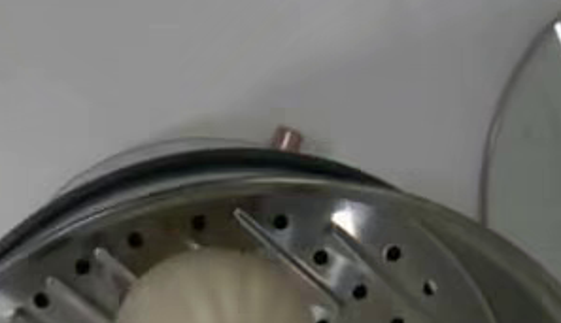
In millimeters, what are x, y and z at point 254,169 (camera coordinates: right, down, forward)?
(-10, 3, 209)

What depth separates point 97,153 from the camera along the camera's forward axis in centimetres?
38.5

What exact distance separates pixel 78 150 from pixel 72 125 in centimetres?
1.6

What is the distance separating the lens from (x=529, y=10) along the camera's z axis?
448 millimetres

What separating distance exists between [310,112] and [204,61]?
7.7 centimetres

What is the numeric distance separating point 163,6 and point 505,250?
0.260m

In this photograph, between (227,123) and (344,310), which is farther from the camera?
(227,123)

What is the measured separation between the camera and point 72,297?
9.75 inches

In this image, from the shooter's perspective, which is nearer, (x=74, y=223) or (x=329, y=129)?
(x=74, y=223)

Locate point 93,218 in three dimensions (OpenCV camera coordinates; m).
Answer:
(-0.066, 0.020, 0.211)

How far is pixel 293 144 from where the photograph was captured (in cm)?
38.7

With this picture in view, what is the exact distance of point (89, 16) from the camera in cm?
37.8

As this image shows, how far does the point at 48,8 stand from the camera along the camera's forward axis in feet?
1.219

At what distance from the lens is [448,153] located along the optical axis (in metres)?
0.443

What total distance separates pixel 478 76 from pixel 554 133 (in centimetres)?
6.8

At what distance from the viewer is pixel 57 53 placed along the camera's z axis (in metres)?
0.375

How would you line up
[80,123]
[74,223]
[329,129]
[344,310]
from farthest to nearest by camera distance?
[329,129], [80,123], [344,310], [74,223]

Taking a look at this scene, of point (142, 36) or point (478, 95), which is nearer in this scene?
point (142, 36)

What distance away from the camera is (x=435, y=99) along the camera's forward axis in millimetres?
437

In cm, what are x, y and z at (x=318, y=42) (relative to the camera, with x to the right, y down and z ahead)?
(2.2, -7.5, 41.3)

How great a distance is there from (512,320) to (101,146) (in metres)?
0.251

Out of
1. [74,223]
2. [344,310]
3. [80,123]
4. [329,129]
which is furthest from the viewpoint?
[329,129]

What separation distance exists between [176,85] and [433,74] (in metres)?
0.171
